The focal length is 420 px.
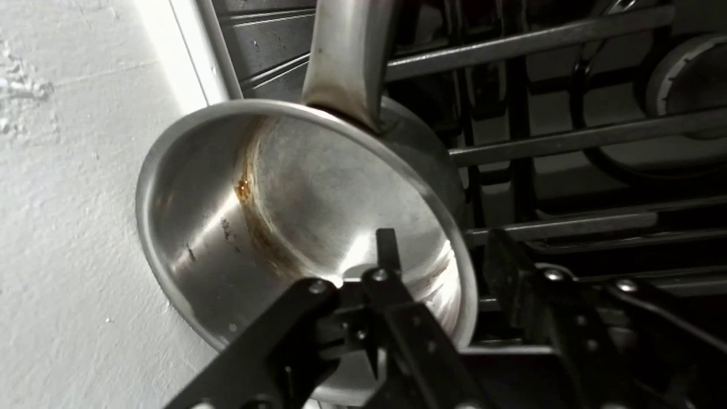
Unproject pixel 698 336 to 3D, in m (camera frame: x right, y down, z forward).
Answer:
(0.078, 0.030, 0.098)

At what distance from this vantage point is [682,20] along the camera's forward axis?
223mm

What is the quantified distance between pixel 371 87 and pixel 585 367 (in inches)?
3.70

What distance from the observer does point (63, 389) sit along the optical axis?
153 millimetres

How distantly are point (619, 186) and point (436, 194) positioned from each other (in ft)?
0.622

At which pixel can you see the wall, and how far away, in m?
(74, 238), 0.164 m

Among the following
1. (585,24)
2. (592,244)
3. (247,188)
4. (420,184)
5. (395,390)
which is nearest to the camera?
(395,390)

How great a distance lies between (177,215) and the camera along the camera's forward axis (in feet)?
0.656

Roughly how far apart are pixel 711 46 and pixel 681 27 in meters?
0.018

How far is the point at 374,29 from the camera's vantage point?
119 mm

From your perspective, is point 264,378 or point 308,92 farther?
point 308,92

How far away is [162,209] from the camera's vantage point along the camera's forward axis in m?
0.190

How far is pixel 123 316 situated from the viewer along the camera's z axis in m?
0.182

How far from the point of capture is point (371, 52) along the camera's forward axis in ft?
0.404

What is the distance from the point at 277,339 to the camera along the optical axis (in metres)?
0.096

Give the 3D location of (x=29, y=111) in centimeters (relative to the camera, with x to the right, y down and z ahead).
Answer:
(-12.3, -3.5, 15.3)

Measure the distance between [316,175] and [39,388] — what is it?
0.490 feet

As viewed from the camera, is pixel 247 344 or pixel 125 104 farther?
pixel 125 104
